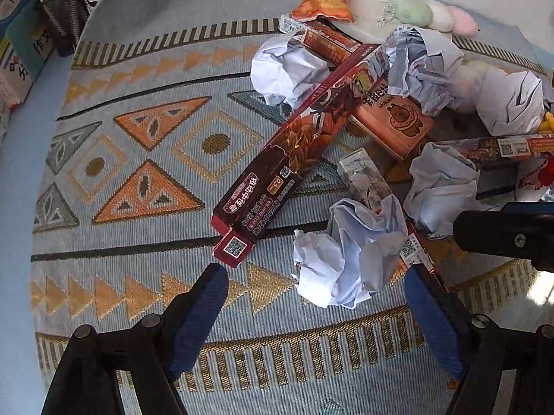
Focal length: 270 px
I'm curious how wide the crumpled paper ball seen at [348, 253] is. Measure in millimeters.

Probably around 45 mm.

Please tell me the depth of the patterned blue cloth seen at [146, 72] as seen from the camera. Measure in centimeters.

I'd estimate 18.3 cm.

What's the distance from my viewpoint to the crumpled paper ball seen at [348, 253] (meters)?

Roughly 0.103 m.

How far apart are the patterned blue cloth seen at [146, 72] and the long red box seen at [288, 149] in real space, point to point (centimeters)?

Somewhere around 16.6 cm.

